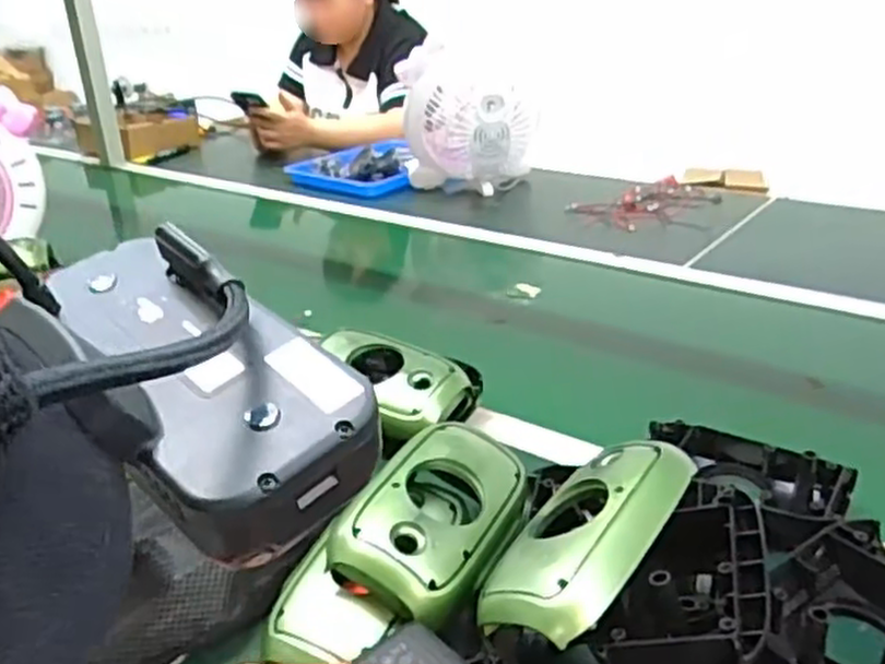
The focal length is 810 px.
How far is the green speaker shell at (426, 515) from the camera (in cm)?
53.8
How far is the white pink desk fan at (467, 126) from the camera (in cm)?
143.9
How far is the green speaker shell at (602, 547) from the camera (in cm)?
47.4
